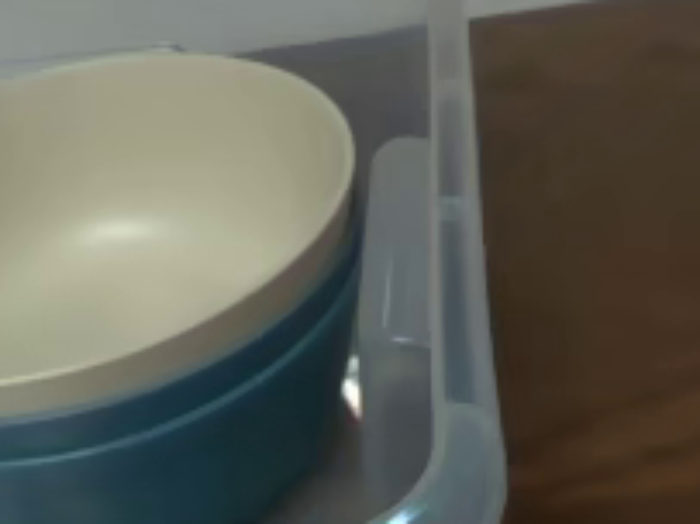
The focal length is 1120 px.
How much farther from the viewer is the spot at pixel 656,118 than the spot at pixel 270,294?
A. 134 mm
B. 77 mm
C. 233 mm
C
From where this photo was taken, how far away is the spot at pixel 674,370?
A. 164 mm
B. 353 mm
B
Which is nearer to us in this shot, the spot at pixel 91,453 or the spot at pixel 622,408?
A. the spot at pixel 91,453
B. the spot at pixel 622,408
A
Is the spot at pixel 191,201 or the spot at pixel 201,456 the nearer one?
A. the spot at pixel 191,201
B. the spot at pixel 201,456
B
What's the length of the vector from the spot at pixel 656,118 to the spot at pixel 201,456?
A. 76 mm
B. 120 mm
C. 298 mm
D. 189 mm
C
